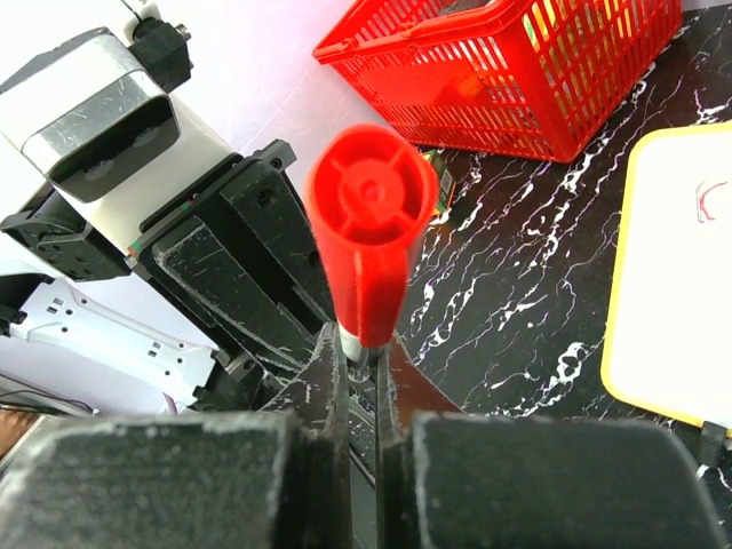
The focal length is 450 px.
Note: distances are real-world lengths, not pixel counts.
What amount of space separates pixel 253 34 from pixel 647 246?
0.660 m

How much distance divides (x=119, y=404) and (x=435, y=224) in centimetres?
64.0

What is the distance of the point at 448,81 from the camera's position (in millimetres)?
568

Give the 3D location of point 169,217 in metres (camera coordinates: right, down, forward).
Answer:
(-0.075, -0.023, 0.167)

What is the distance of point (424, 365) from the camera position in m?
0.529

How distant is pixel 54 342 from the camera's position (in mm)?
446

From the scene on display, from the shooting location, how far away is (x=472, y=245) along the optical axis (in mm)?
597

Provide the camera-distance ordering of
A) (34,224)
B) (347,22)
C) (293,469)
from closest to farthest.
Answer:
1. (293,469)
2. (34,224)
3. (347,22)

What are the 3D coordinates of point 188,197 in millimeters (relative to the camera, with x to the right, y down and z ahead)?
(-71, -32, 174)

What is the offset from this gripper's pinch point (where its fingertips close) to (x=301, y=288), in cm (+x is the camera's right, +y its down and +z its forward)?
(-2.6, -1.6, 3.3)

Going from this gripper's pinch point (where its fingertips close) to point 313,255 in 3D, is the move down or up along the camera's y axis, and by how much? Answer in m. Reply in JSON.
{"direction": "up", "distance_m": 0.029}

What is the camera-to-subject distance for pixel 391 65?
61.9 centimetres

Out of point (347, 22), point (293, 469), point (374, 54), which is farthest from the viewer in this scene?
point (347, 22)

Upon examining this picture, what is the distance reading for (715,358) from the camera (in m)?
0.314

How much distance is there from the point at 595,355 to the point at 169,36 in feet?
1.353

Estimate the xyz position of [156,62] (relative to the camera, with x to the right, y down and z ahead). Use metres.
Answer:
(-0.064, -0.065, 0.133)

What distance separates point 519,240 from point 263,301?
17.38 inches

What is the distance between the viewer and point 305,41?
0.758 meters

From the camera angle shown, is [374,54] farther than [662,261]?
Yes

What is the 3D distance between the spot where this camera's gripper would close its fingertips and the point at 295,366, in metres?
0.053

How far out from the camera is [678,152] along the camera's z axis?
318mm

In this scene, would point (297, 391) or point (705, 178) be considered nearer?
point (297, 391)

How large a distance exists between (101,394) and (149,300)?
0.188 meters

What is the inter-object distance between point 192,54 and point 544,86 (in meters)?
0.523

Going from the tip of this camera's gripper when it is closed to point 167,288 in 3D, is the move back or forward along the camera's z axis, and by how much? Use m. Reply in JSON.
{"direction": "forward", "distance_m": 0.024}

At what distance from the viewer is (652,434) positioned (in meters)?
0.033
